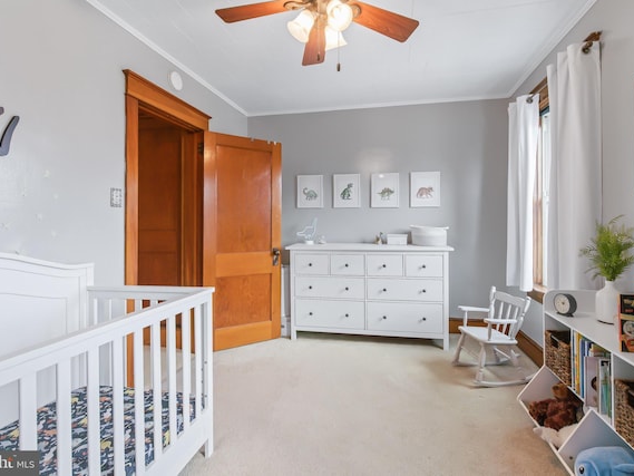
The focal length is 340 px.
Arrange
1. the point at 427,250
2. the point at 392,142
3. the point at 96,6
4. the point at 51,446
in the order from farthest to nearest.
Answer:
the point at 392,142
the point at 427,250
the point at 96,6
the point at 51,446

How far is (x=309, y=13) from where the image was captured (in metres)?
1.59

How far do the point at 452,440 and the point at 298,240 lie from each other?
8.32 feet

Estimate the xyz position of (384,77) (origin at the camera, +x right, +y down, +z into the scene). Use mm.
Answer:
(601, -1415, 2952)

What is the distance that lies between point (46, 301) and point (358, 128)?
310 centimetres

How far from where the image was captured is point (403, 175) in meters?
3.59

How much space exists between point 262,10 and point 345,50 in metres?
1.10

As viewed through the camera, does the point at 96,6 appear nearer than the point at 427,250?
Yes

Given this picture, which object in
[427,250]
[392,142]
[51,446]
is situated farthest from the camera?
[392,142]

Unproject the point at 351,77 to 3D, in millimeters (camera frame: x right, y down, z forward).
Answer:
(306, -1413, 2949)

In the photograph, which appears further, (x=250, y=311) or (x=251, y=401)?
(x=250, y=311)

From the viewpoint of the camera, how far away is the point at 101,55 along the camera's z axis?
6.55 feet

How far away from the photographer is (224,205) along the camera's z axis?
314 centimetres

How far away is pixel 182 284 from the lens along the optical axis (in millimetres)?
3228

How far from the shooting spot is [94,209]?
198 centimetres

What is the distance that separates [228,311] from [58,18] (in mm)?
2361

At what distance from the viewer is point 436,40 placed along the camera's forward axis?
92.5 inches

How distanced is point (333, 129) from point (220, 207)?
1558 mm

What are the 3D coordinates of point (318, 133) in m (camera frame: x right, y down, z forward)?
(0.01, -1.18, 3.79)

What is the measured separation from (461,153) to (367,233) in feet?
4.18

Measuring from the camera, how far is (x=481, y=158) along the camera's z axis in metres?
3.41

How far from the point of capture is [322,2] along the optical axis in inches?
60.9

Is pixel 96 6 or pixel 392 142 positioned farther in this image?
pixel 392 142
